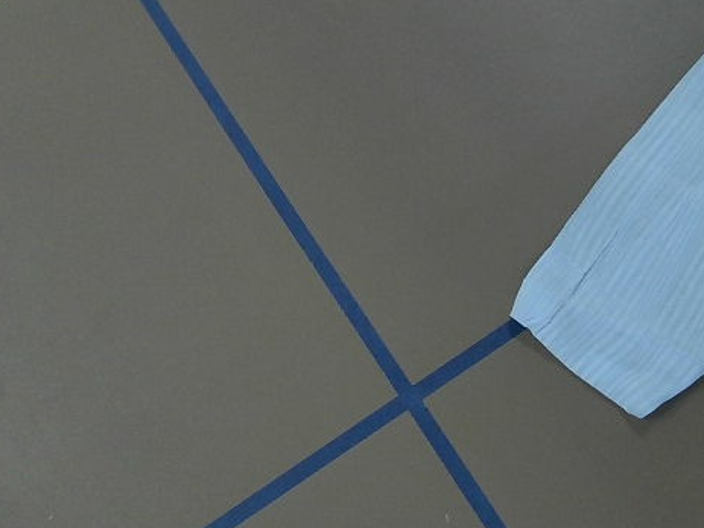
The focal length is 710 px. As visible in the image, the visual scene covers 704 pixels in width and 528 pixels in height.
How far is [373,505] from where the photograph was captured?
0.399m

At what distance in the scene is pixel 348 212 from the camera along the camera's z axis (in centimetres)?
44.4

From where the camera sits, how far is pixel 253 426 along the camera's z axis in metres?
0.421

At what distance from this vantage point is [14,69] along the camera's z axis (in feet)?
1.668

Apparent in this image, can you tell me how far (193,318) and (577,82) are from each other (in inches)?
11.04

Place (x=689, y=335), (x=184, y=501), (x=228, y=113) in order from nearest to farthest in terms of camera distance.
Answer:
(x=689, y=335), (x=184, y=501), (x=228, y=113)

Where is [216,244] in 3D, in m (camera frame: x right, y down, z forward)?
(-0.085, -0.012, 0.453)

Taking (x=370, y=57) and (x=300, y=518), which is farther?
(x=370, y=57)

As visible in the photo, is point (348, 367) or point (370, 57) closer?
point (348, 367)

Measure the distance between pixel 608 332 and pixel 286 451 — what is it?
20.0cm

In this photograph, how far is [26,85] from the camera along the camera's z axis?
0.504m

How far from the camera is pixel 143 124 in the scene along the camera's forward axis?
0.482 meters

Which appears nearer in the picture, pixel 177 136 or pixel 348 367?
pixel 348 367

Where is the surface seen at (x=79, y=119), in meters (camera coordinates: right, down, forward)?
(-0.182, -0.096, 0.490)

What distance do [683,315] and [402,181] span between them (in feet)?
0.606

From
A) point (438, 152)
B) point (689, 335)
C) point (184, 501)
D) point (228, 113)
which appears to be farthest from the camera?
point (228, 113)

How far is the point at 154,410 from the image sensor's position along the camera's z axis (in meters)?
0.434

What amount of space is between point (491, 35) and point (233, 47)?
0.171 metres

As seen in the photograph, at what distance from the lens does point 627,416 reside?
0.388 meters

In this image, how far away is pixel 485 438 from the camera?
1.305ft

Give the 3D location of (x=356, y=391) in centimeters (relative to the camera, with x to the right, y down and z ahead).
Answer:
(0.3, 7.6, 41.6)

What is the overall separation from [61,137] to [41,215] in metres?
0.055

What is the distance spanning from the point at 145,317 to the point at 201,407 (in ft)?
0.223
